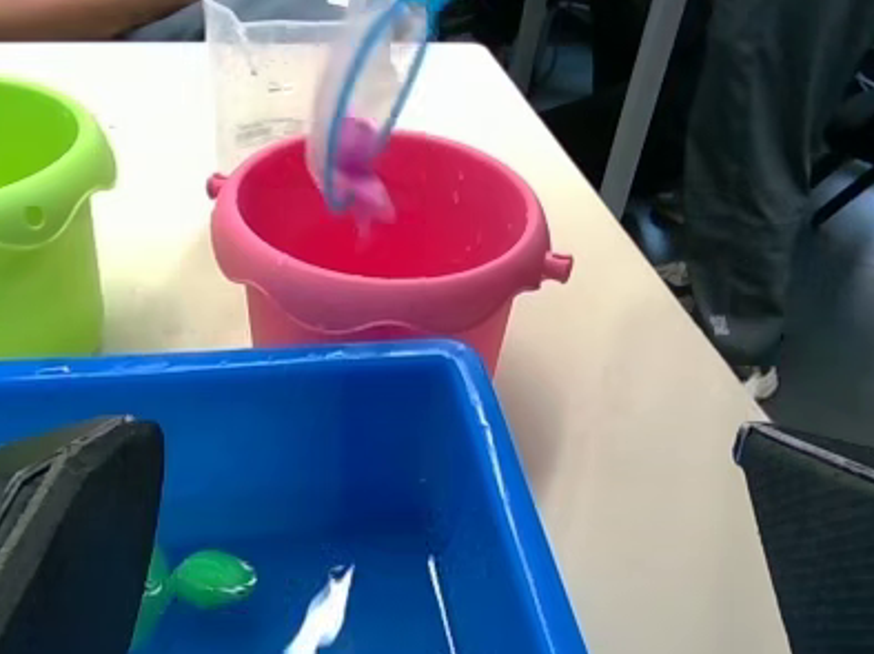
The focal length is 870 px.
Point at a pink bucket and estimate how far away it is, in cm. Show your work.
Pixel: (429, 295)
Edges: (211, 224), (570, 265)
Size in the image = sqrt((570 - 211)**2 + (265 - 224)**2) = 361 px
Physical size ~ 11.3 cm
Depth = focal length * physical size / size in the image = 870 * 11.3 / 361 = 27.2 cm
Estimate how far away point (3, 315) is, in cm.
29.1
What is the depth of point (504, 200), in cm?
30.5
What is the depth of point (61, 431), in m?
0.08
